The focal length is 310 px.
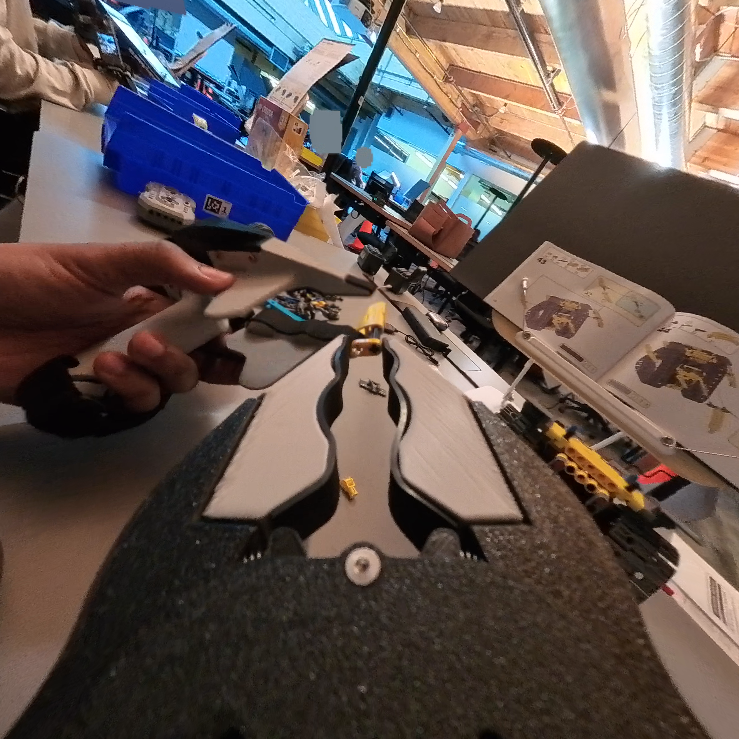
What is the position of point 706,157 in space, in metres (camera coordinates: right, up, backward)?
(4.088, 2.569, -3.766)

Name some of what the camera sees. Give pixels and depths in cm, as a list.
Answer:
- tabletop (72, 188): 39.1 cm
- open booklet (600, 320): 40.2 cm
- blue bin (191, 168): 46.7 cm

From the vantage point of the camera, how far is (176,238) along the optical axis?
0.180 m

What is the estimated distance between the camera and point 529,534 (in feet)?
0.199

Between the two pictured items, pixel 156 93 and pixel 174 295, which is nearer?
pixel 174 295

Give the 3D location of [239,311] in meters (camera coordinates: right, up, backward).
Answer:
(-0.061, 0.027, -0.144)

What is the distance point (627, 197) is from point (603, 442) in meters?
0.346

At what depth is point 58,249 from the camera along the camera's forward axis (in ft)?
0.449

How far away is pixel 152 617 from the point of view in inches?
1.92

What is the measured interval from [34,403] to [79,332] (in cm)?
3.8

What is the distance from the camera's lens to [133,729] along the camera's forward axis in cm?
3.7

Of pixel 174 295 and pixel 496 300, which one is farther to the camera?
pixel 496 300

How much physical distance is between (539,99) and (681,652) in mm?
6467

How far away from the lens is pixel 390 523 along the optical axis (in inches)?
9.71

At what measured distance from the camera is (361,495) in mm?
254

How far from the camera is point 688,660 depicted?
0.299 meters
